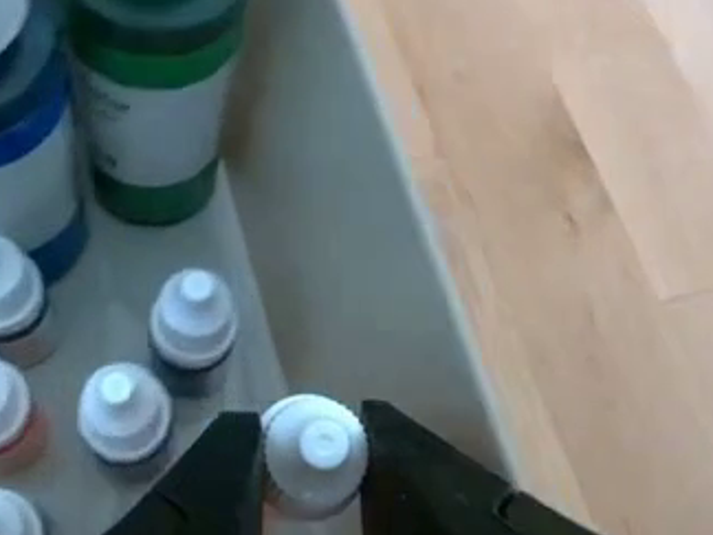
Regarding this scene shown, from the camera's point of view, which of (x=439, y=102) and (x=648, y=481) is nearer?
(x=648, y=481)

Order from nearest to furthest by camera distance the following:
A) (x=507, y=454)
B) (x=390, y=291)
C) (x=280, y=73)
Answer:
(x=507, y=454)
(x=390, y=291)
(x=280, y=73)

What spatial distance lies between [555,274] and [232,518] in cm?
16.4

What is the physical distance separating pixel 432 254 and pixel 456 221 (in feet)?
0.331

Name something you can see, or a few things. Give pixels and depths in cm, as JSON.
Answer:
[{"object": "white-capped bottle", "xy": [313, 450], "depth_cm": 8.8}]

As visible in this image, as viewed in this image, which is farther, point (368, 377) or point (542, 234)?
point (542, 234)

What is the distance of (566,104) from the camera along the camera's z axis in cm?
24.2

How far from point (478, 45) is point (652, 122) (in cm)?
6.1

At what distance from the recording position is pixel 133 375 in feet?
0.431

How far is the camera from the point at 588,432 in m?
0.197

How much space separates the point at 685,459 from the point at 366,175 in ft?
0.431

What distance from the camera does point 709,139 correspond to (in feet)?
0.826

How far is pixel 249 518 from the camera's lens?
0.071 meters

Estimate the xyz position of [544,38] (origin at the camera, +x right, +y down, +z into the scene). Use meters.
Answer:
(0.060, -0.075, 0.251)

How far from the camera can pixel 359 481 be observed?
91mm

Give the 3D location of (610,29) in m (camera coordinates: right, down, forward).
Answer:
(0.084, -0.080, 0.261)

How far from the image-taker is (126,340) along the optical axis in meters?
0.168

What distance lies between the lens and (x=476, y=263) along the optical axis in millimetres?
209
